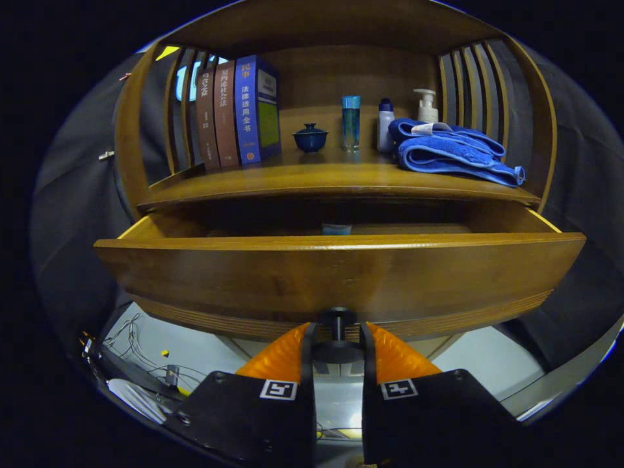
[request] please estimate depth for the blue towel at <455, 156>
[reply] Roughly 20.0 centimetres.
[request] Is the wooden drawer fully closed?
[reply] No, the drawer is pulled open.
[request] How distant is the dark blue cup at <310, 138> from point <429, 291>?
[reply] Roughly 38.2 centimetres.
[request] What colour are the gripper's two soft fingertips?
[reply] Orange
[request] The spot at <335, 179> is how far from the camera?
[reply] Roughly 21.4 centimetres.
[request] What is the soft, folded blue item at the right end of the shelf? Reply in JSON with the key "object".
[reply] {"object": "towel"}
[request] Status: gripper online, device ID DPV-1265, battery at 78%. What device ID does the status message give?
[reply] DPV-1265
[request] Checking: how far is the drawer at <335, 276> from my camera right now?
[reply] Roughly 11.9 centimetres.
